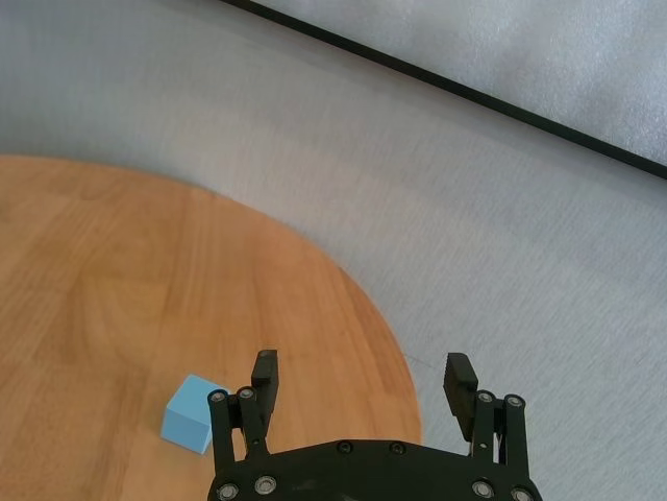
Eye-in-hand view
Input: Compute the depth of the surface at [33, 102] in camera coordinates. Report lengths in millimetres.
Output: Close to 620 mm.
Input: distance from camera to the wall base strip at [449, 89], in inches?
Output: Around 17.9 in.
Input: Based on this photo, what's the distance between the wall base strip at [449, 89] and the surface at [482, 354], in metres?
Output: About 0.355 m, straight-line.
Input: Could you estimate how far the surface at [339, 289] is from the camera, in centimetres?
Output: The camera is 48.0 cm from the surface at [339, 289].
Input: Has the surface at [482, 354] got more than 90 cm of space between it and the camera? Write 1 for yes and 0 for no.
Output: 0
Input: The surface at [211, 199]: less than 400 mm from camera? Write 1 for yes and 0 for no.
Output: 0
